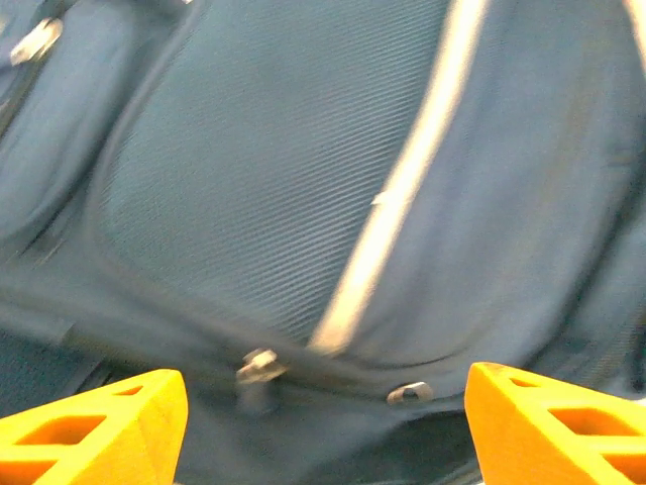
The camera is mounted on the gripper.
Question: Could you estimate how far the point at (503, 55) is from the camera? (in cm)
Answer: 15.6cm

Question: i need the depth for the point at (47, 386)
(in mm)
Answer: 185mm

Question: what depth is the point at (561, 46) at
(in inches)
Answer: 6.4in

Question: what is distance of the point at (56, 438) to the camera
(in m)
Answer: 0.072m

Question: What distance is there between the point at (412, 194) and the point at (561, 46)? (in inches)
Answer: 3.7in

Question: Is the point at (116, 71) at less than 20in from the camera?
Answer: yes

